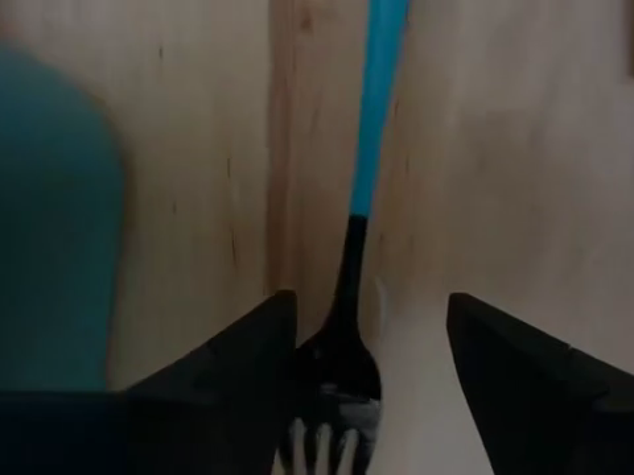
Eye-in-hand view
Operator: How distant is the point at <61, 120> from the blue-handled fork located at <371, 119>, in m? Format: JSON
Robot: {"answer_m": 0.071}
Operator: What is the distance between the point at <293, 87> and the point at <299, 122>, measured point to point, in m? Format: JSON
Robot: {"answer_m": 0.009}
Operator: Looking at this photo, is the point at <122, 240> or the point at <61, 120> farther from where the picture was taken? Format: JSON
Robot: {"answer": "point at <122, 240>"}
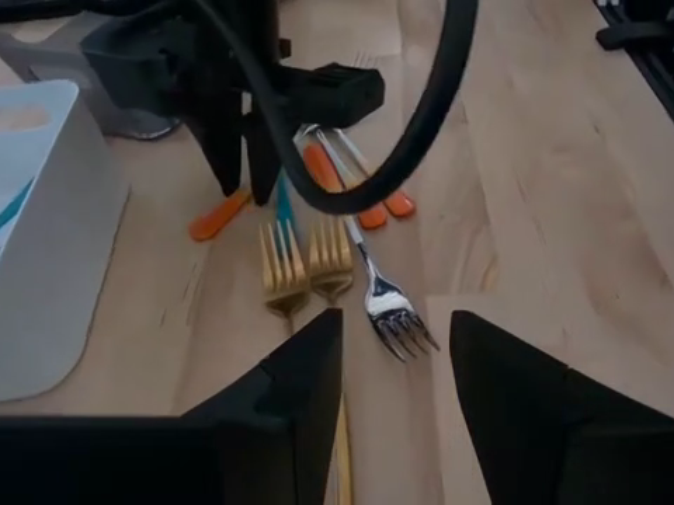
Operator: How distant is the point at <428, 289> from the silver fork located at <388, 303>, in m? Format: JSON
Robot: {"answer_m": 0.026}
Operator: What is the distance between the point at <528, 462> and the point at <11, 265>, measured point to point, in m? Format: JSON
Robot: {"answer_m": 0.241}
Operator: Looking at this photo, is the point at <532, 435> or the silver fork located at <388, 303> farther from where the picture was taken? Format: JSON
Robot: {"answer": "silver fork located at <388, 303>"}
